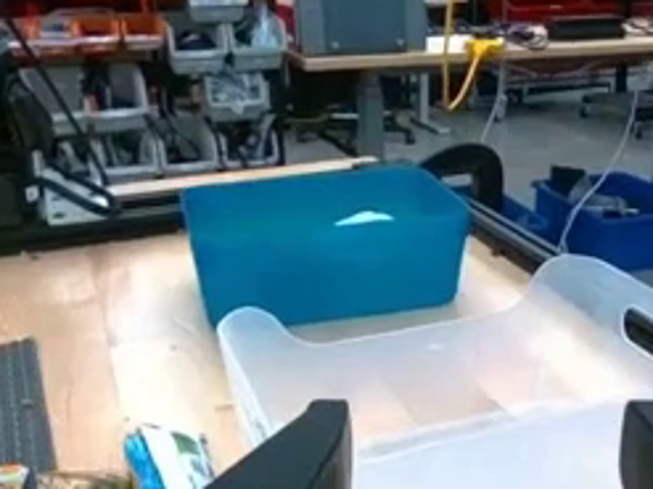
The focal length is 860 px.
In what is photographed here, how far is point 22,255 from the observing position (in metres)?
0.71

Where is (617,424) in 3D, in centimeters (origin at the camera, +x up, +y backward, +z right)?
(-6.3, -28.7, 10.1)

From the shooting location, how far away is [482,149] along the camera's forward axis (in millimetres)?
818

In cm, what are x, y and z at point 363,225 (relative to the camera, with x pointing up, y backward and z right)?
(1.1, -54.2, 2.4)

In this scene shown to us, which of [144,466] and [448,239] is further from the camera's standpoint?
[448,239]

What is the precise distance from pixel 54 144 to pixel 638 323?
0.52 m

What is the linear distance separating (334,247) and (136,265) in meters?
0.20

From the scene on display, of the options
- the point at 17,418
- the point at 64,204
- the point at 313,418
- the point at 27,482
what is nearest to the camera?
the point at 313,418

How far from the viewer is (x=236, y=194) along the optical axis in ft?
2.10

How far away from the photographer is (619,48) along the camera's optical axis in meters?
2.60

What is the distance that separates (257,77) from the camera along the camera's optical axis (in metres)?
2.47

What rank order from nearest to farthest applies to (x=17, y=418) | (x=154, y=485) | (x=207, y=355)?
(x=154, y=485), (x=17, y=418), (x=207, y=355)

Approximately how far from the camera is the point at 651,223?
2.76m

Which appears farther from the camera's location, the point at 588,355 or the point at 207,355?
the point at 207,355

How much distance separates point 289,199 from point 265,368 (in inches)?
10.53

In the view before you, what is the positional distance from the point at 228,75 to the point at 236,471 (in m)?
2.42

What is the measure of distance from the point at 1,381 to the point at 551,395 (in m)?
0.31

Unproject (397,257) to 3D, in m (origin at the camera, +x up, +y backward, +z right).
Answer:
(-0.009, -0.556, 0.047)

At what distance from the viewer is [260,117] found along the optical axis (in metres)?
2.51

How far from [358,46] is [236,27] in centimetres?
33.5

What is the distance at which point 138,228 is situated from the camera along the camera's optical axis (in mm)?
744

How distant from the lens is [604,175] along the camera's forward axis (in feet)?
10.05

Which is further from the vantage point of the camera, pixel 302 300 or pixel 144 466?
pixel 302 300
